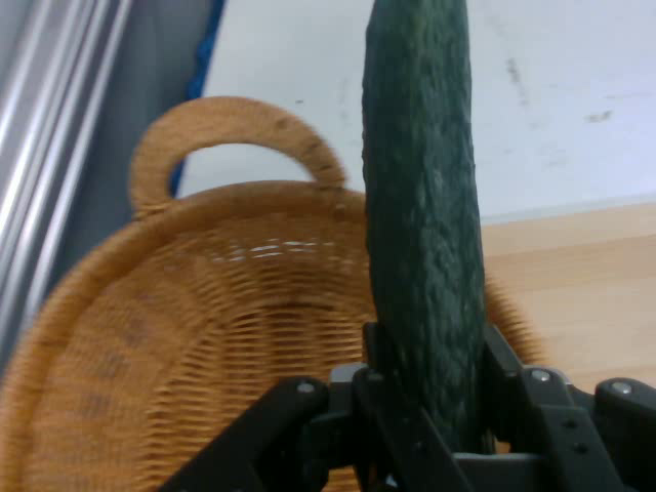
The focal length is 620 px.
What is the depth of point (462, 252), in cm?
14.5
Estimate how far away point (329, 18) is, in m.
0.440
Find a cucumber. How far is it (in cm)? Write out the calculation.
Location: (423, 216)
Edges: (368, 227), (479, 220)
Apparent span = sqrt((479 - 368)^2 + (227 - 220)^2) = 111 px
Real span ≈ 2.7 cm
Distance = focal length * real span / apparent span = 620 * 2.7 / 111 = 15.1 cm
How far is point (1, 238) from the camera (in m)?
0.474
